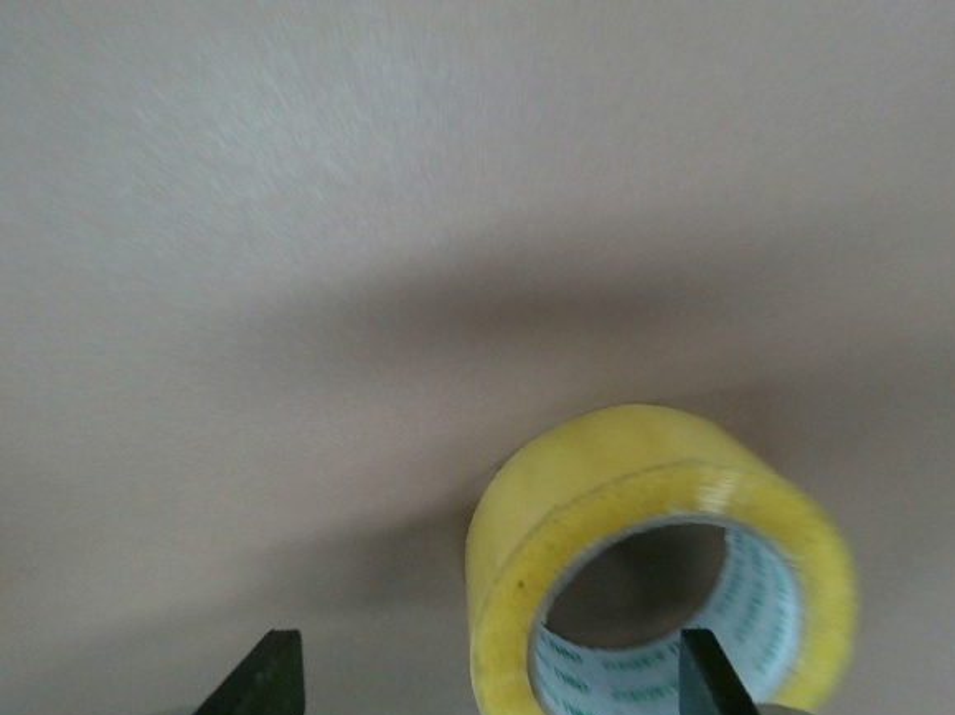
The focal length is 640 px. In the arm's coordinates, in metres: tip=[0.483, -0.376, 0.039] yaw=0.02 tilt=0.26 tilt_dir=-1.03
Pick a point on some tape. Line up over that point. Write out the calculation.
Tape: pixel (660, 595)
Where the gripper would land: (492, 643)
Error right in the picture: about 0.060 m
Error up in the picture: about -0.022 m, after correcting for the viewing angle (in raw pixels, the point is above the landing spot)
Picture right, in the arm's axes = (cos(yaw), sin(yaw)) = (cos(0.02), sin(0.02)) = (1.000, 0.020)
Picture up, in the arm's axes = (-sin(yaw), cos(yaw)) = (-0.020, 1.000)
Move = error right * picture right + error up * picture up = 0.060 * (1.000, 0.020) + (-0.022) * (-0.020, 1.000) = (0.060, -0.021) m
Goal = tip + move = (0.483, -0.376) + (0.060, -0.021) = (0.543, -0.397) m
Length of the move = sqrt(0.060^2 + (-0.021)^2) = 0.064 m
Lined up before the move (within 0.02 m)? 0.064 >= 0.02, so no
